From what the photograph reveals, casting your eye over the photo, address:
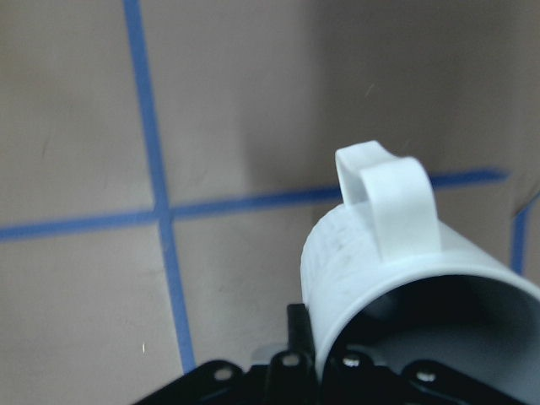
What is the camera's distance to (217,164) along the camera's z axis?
0.896 ft

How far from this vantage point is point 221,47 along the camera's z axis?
25.9cm

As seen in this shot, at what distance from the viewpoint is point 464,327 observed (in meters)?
0.18

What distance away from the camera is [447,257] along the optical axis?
14.1 centimetres

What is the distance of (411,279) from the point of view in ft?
0.44

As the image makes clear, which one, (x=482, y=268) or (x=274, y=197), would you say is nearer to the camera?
(x=482, y=268)

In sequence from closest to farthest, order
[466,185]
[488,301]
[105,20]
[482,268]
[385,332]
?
[482,268], [488,301], [385,332], [105,20], [466,185]

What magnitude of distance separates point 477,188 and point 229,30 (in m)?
0.20

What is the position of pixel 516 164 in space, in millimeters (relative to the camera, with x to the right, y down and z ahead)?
(173, -27, 278)

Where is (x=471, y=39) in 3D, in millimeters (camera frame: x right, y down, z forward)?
(133, -109, 261)

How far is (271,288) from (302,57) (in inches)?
6.51

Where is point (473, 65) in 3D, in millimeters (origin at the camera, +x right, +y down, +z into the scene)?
(136, -93, 264)

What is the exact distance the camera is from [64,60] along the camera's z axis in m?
0.26

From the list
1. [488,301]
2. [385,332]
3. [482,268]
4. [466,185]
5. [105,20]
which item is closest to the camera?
[482,268]

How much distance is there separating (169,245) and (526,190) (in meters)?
0.26

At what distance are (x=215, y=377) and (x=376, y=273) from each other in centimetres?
6.6

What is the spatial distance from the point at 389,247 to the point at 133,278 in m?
0.21

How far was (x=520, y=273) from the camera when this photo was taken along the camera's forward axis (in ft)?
0.96

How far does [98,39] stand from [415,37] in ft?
0.69

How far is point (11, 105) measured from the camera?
0.26m

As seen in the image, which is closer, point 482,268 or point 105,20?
point 482,268

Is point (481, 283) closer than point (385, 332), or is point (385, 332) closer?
point (481, 283)

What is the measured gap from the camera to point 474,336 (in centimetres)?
17.4
